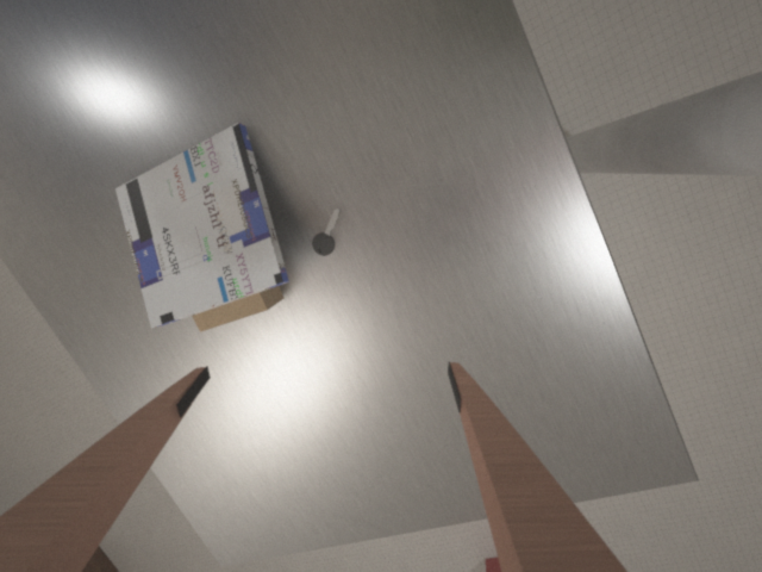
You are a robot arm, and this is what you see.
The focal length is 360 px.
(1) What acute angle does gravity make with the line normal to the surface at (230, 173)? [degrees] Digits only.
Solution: 16
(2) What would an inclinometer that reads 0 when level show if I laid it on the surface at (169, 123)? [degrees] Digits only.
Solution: 0
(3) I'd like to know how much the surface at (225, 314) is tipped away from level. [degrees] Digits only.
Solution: 0
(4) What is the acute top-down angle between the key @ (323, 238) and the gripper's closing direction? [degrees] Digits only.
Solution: 78
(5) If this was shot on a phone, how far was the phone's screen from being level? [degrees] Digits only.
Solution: 22
